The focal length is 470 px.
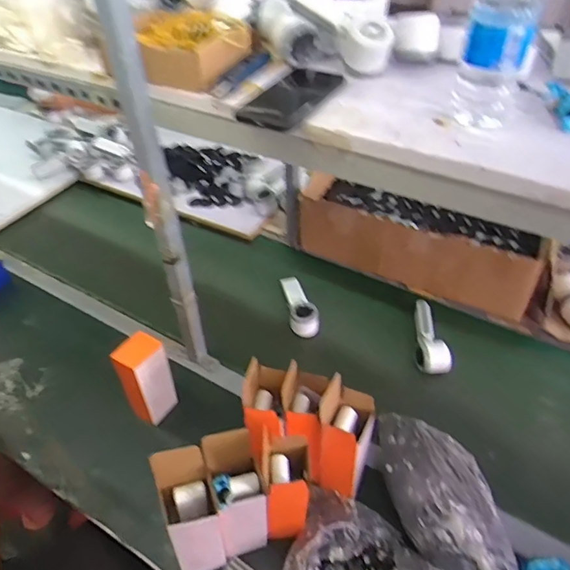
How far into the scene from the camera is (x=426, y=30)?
650 millimetres

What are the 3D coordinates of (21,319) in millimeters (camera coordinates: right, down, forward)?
(-624, 80, 1124)

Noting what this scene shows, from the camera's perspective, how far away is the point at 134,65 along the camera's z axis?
1.961 ft

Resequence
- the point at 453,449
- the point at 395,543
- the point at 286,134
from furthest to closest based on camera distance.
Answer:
the point at 453,449 → the point at 395,543 → the point at 286,134

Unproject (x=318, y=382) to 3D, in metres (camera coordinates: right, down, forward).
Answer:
(0.052, 0.149, 0.753)

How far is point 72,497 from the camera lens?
2.705ft

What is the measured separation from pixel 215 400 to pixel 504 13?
0.838 metres

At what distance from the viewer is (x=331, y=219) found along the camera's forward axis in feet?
3.941

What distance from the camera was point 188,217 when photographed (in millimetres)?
1429

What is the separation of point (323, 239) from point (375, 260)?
0.492 ft

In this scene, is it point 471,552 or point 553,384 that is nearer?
point 471,552

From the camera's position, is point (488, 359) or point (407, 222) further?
point (407, 222)

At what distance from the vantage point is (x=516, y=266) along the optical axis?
3.442ft

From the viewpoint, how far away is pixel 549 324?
1.146 meters

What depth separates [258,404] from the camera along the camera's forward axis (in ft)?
2.516

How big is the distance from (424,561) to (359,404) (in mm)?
242

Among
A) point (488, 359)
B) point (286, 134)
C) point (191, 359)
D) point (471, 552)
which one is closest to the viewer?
point (286, 134)

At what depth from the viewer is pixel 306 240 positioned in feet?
4.250

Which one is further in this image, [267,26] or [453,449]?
[453,449]

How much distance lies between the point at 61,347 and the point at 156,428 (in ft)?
1.080

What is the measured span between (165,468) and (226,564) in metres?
0.239

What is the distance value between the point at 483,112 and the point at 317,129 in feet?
0.622

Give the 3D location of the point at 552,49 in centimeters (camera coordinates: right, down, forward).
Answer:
(37.3, -33.0, 63.9)
